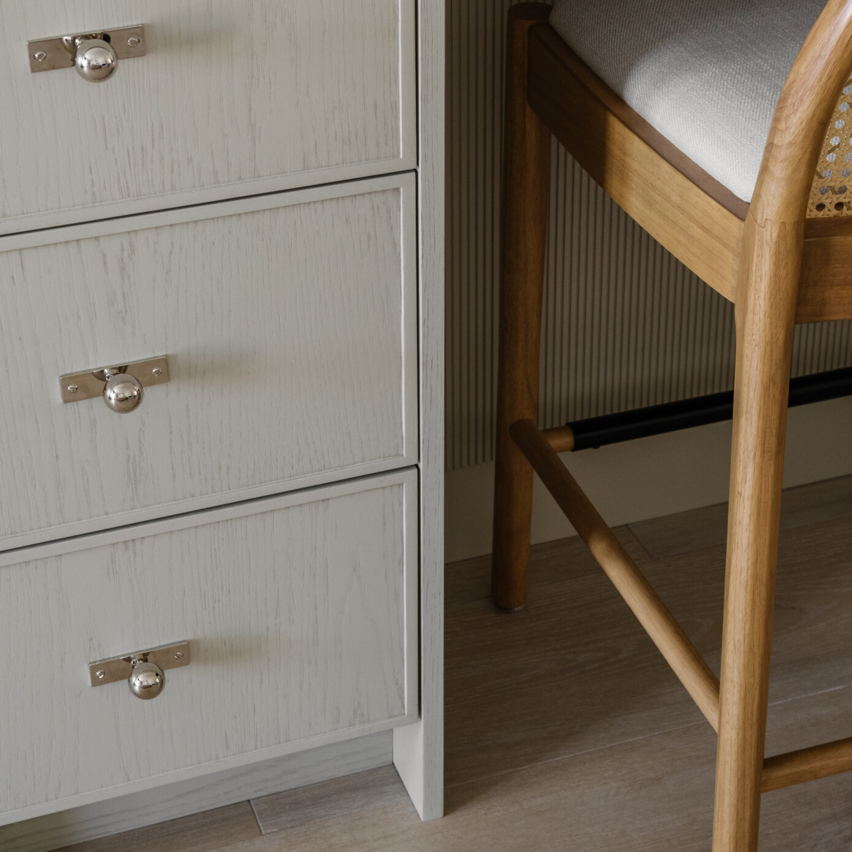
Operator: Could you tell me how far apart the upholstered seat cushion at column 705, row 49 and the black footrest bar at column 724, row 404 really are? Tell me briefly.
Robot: Estimated: 0.58 meters.
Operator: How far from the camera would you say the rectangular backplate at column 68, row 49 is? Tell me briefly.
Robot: About 1.87 meters from the camera.
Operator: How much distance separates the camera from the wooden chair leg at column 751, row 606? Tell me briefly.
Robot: Estimated at 2.05 meters.
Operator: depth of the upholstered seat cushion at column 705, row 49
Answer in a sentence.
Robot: I'd estimate 2.10 meters.
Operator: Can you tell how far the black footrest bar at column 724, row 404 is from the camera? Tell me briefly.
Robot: Estimated at 2.58 meters.
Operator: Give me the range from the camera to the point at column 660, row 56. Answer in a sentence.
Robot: The depth is 2.11 meters.
